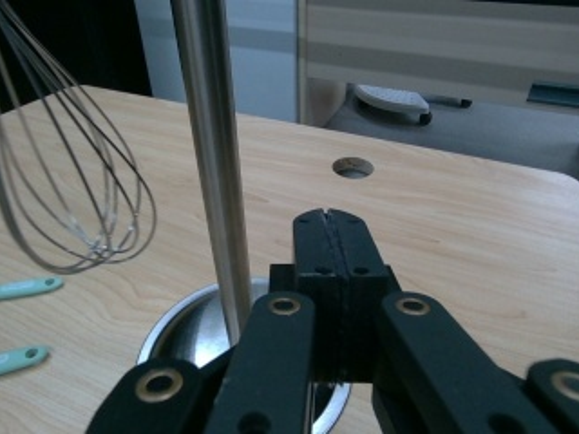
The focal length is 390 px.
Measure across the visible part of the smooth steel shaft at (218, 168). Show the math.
Actual size ≈ 1.7 cm
Edge pixels: (199, 172), (238, 166)
Size in the image = √((238 − 199)² + (172 − 166)²) = 39 px
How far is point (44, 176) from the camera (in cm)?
46.4
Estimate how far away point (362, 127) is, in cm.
184.9
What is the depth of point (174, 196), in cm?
42.6
